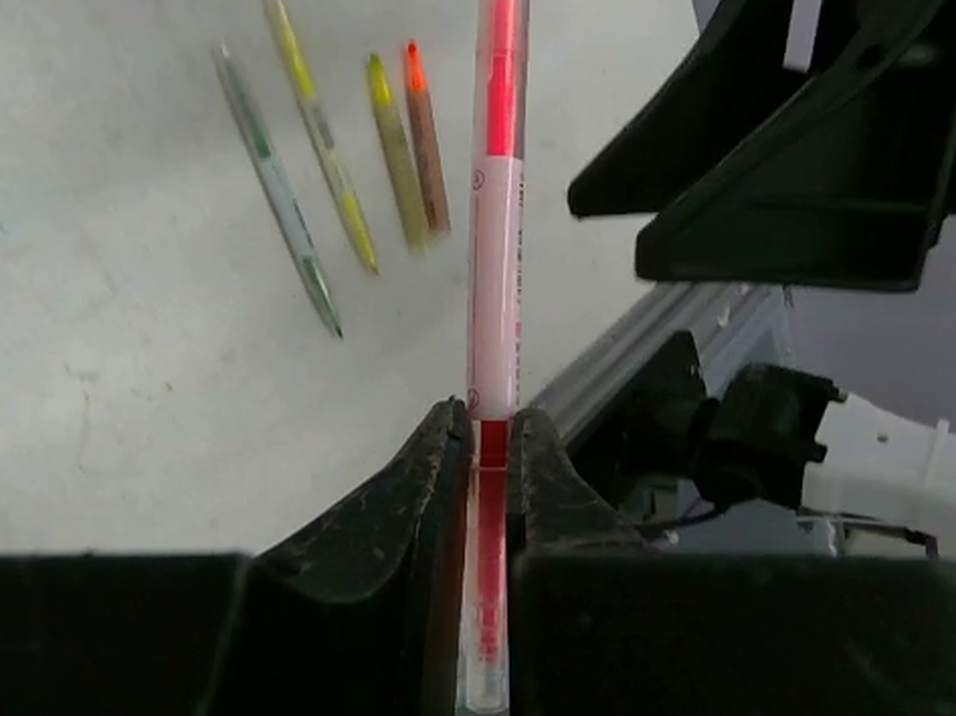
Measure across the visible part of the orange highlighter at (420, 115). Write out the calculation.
True span ≈ 10.4 cm
Opposite edges: (409, 43), (440, 235)
Apparent span = √((440 − 409)² + (235 − 43)²) = 194 px
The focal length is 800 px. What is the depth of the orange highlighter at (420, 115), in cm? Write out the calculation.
Depth = focal length × true span / apparent span = 800 × 10.4 / 194 = 42.9 cm
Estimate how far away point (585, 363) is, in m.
0.56
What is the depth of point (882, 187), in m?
0.22
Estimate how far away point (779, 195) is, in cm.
22.0
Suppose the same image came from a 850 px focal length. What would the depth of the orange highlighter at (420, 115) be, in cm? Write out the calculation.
Depth = focal length × true span / apparent span = 850 × 10.4 / 194 = 45.6 cm
